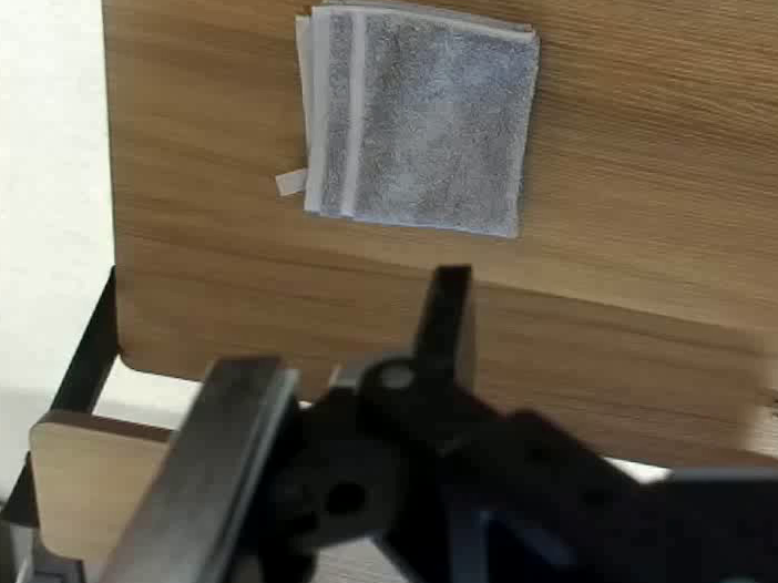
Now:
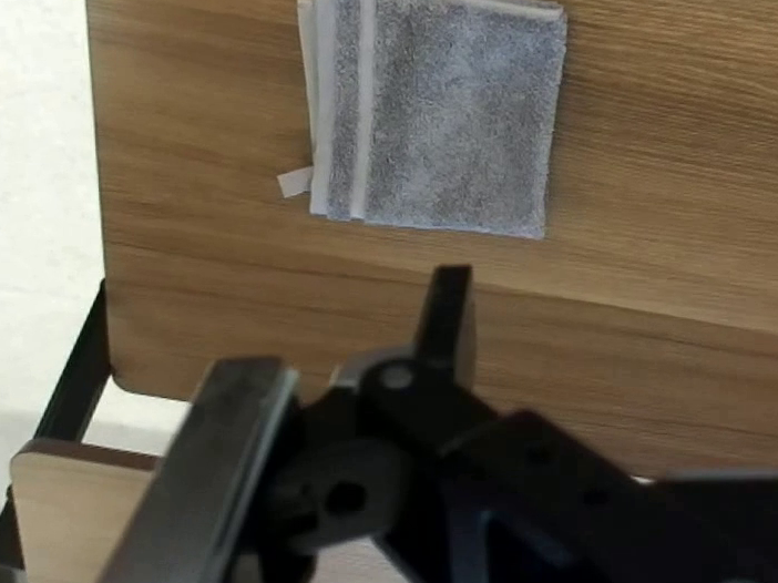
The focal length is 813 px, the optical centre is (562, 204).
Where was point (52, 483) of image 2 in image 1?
[69, 451]
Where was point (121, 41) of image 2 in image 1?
[133, 51]
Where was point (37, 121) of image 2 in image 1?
[42, 109]
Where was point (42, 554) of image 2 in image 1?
[58, 516]
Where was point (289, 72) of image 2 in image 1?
[287, 82]
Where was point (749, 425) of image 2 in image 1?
[704, 409]
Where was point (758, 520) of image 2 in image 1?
on the gripper
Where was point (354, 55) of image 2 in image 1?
[346, 70]
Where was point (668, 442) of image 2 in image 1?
[631, 424]
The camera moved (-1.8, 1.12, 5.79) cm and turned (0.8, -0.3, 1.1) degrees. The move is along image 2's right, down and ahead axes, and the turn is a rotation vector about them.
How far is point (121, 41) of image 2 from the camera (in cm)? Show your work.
In image 1: (133, 51)
Lens distortion: small
Without the rotation = (133, 51) rotated by (-0.8, 0.3, -1.1) degrees = (137, 71)
Disparity in y = 71 - 41 = 30 px
Pixels from centre = 71 - 204 = -133 px
Depth = (focal length * move down - pixels from centre * move ahead) / disparity = (813 * 1.12 - (-133) * 5.79) / 30 = (910.56 - (-770.07)) / 30 = 1680.63 / 30 = 56.0 cm
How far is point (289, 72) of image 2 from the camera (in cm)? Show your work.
In image 1: (287, 82)
Lens distortion: small
Without the rotation = (287, 82) rotated by (-0.8, 0.3, -1.1) degrees = (290, 99)
Disparity in y = 99 - 72 = 27 px
Pixels from centre = 99 - 204 = -105 px
Depth = (focal length * move down - pixels from centre * move ahead) / disparity = (813 * 1.12 - (-105) * 5.79) / 27 = (910.56 - (-607.95)) / 27 = 1518.51 / 27 = 56.2 cm
